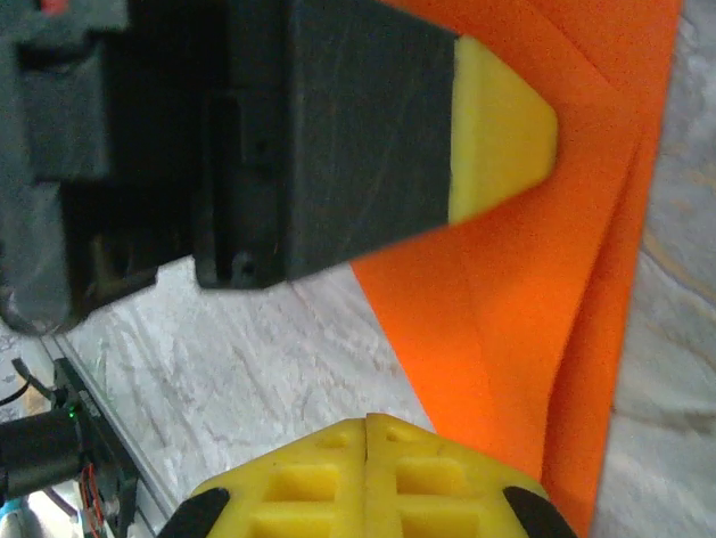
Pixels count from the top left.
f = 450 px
The photo places the point at (642, 141) at a depth of ten centimetres.
Of the point at (534, 317) and the point at (173, 351), the shallower in depth is the point at (534, 317).
From the camera's viewpoint, the farther of the point at (126, 442) and the point at (128, 159) is the point at (126, 442).
The camera's distance to the point at (279, 82) comes out to nine centimetres.
The camera is separated from the point at (428, 141) by nine centimetres.
